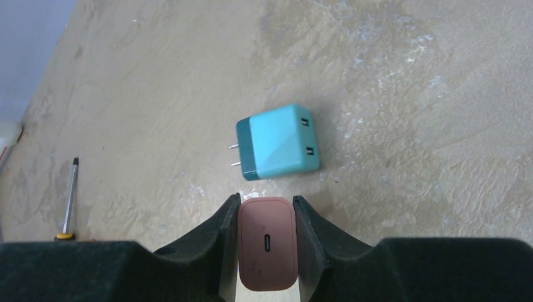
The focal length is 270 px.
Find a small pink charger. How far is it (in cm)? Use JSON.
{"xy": [267, 217], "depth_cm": 12.7}
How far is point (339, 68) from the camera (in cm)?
16.9
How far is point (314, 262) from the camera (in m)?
0.086
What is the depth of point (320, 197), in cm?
17.3
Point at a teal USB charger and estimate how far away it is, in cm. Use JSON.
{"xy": [276, 138], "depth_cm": 16.1}
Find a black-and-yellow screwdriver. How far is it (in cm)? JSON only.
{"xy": [67, 235], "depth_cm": 34.8}
